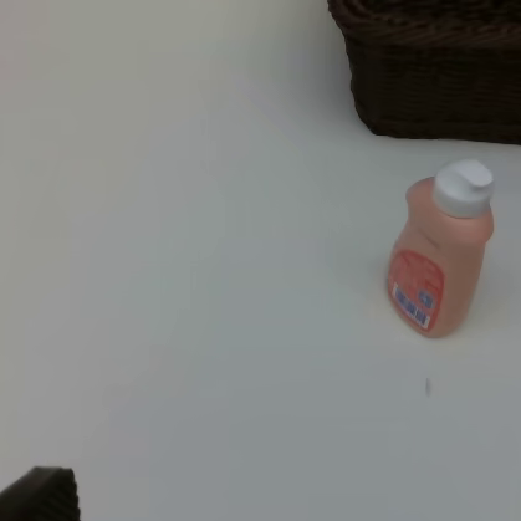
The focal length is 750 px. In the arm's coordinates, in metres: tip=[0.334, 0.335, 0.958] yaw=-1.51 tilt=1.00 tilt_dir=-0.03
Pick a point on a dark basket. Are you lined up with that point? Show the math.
Dark basket: at (520, 75)
Going straight down, the gripper lands: below the image
Gap right in the image ≈ 0.145 m
Gap up in the image ≈ 0.322 m
Image right, in the arm's axes = (cos(yaw), sin(yaw)) = (cos(-1.51), sin(-1.51)) = (0.061, -0.998)
Image up, in the arm's axes = (-sin(yaw), cos(yaw)) = (0.998, 0.061)
Move = gap right · image right + gap up · image up = 0.145 · (0.061, -0.998) + 0.322 · (0.998, 0.061) = (0.330, -0.125) m
Target = tip + move = (0.334, 0.335) + (0.330, -0.125) = (0.664, 0.210) m
Length of the move = √(0.330² + (-0.125)²) = 0.353 m
Lined up (within 0.02 m)? 0.353 ≥ 0.02, so no
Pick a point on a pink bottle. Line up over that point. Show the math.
Pink bottle: at (442, 260)
Going straight down, the gripper lands: below the image
Gap right in the image ≈ 0.083 m
Gap up in the image ≈ 0.178 m
Image right, in the arm's axes = (cos(yaw), sin(yaw)) = (cos(-1.51), sin(-1.51)) = (0.061, -0.998)
Image up, in the arm's axes = (-sin(yaw), cos(yaw)) = (0.998, 0.061)
Move = gap right · image right + gap up · image up = 0.083 · (0.061, -0.998) + 0.178 · (0.998, 0.061) = (0.183, -0.072) m
Target = tip + move = (0.334, 0.335) + (0.183, -0.072) = (0.517, 0.263) m
Length of the move = √(0.183² + (-0.072)²) = 0.197 m
Lined up to begin with (within 0.02 m)? 0.197 ≥ 0.02, so no
